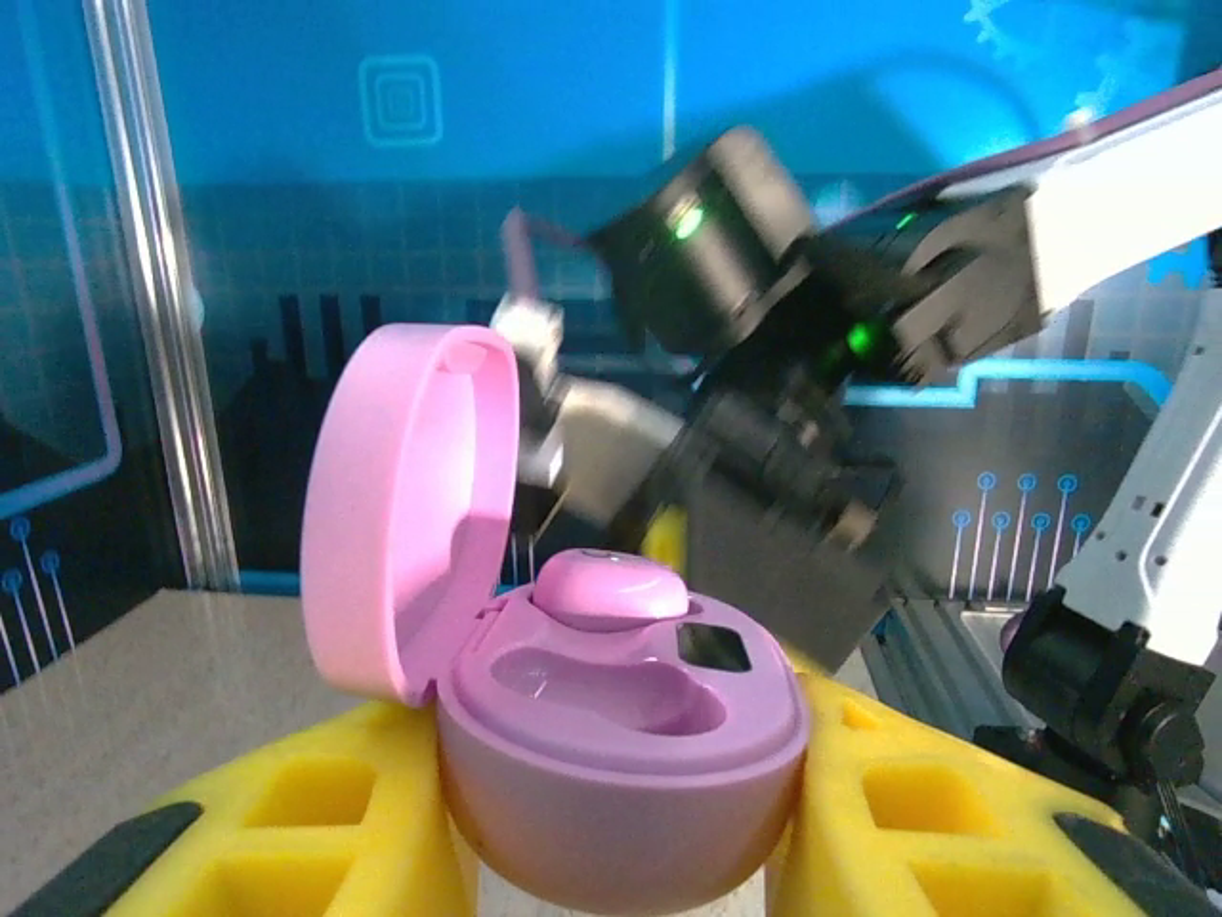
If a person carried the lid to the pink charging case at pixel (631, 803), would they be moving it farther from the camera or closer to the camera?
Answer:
closer
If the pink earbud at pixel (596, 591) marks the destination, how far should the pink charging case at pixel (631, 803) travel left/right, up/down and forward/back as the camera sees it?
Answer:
0.1 in to the left; 0.5 in up; 0.9 in forward
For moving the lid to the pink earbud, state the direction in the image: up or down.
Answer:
down
